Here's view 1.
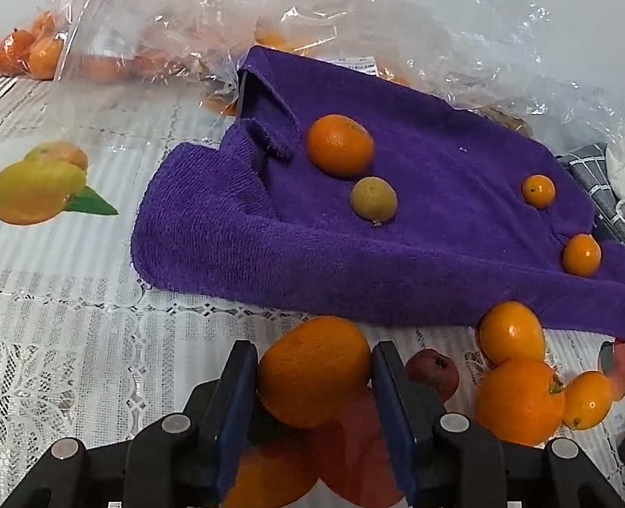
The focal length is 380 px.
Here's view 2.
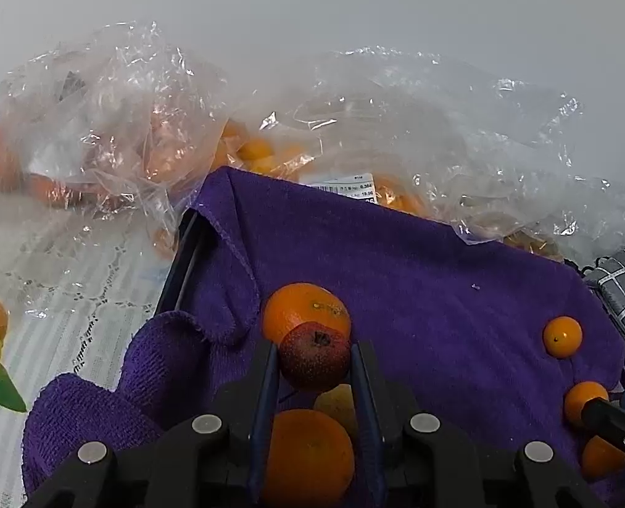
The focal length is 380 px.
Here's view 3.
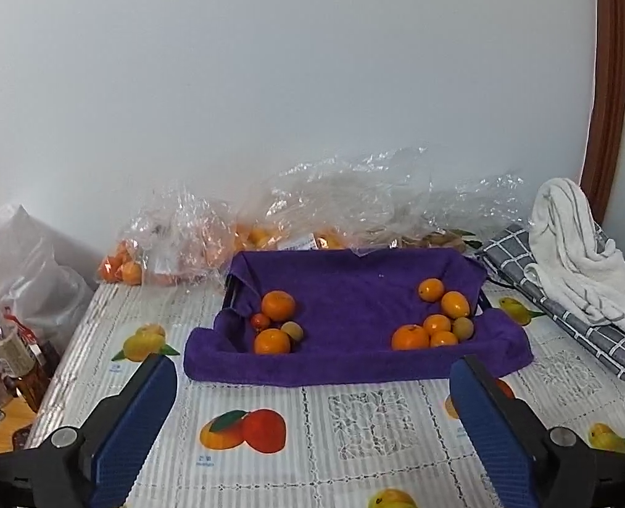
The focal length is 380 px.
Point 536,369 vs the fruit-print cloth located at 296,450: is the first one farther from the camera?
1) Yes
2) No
1) Yes

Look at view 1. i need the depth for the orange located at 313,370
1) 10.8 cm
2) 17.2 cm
1) 10.8 cm

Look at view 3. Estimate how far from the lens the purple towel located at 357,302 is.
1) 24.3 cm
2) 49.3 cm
2) 49.3 cm

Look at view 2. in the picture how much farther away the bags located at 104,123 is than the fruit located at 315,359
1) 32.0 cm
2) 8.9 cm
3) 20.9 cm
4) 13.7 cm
2) 8.9 cm

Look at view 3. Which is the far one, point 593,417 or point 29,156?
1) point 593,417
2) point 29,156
2) point 29,156

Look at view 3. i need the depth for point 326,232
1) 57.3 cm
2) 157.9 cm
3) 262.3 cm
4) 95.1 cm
1) 57.3 cm

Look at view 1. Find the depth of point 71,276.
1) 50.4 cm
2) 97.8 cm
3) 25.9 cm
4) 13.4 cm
4) 13.4 cm

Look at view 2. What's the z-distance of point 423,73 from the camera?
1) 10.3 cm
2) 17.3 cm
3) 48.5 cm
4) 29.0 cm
4) 29.0 cm

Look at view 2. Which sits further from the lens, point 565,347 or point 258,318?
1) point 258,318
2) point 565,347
2) point 565,347

